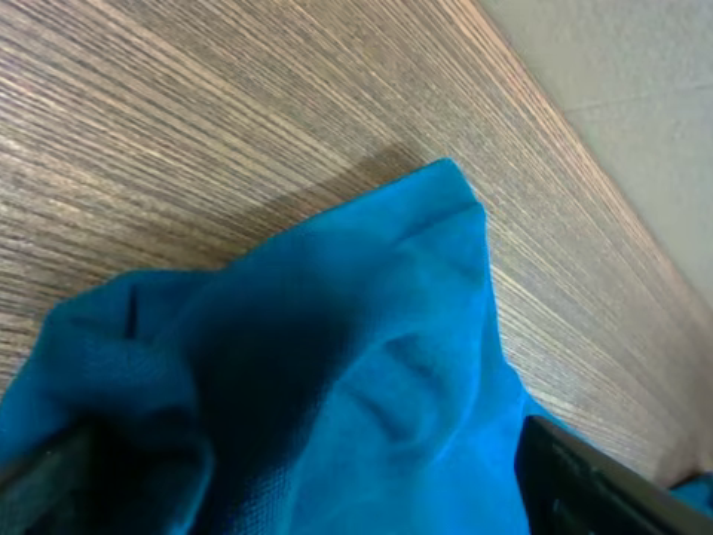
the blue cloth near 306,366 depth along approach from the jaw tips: 36 millimetres.
